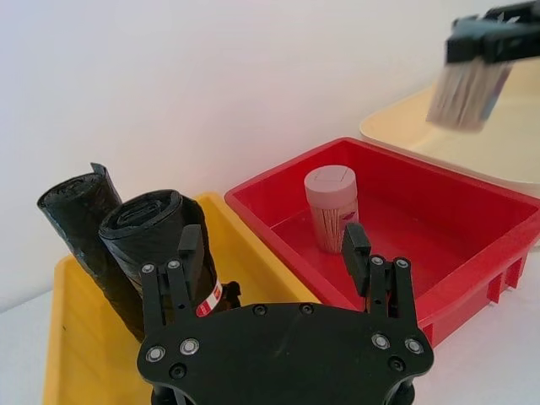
Looking at this photo, what's the depth of the surface at [499, 103], in inches? Answer in JSON.
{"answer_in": 22.1}
Has the surface at [455, 380] got more than 5.3 in of space between it and the camera? Answer in JSON.
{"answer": true}
How far from the camera would you say the surface at [450, 286] is, in inches? Answer in JSON.
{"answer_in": 8.2}
How much distance separates the camera from the surface at [115, 238], in inches? Answer in JSON.
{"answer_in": 6.6}
Measure how far the surface at [407, 363] and the surface at [450, 286] are from each other. (Unit: inches) Answer in JSON.
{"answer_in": 5.1}
How far into the scene is the surface at [40, 322], counting from the camera, in inches? Answer in JSON.
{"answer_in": 14.3}
